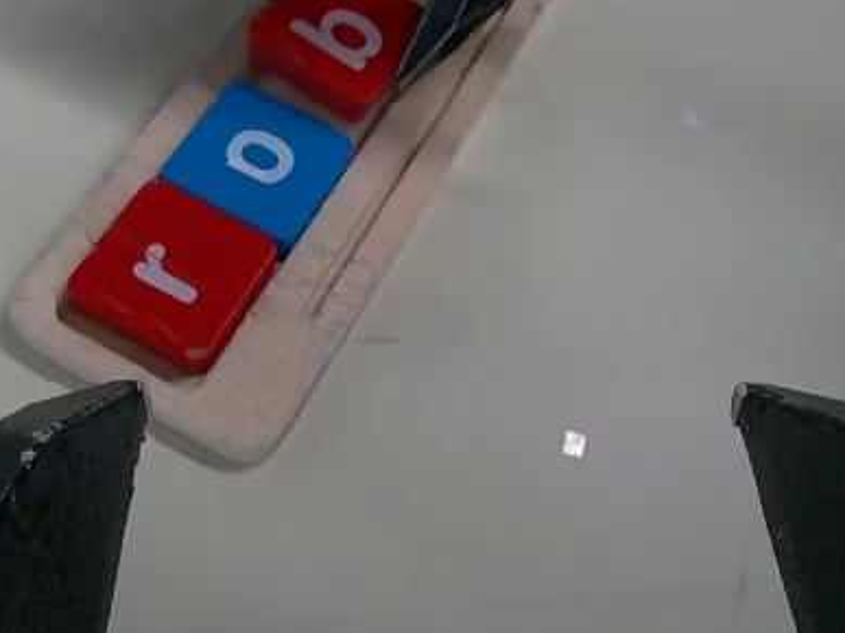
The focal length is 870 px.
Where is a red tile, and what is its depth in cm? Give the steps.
Location: (177, 271)
Opposite edges: (104, 235), (245, 314)
Apparent size = √((245 − 104)² + (314 − 235)²) = 162 px
Actual size ≈ 3.2 cm
Distance = focal length × actual size ÷ apparent size = 870 × 3.2 ÷ 162 = 17.2 cm
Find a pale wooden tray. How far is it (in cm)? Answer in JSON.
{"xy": [236, 411], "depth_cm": 16.6}
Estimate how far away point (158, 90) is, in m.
0.193
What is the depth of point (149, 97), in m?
0.192
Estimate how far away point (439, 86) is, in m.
0.204
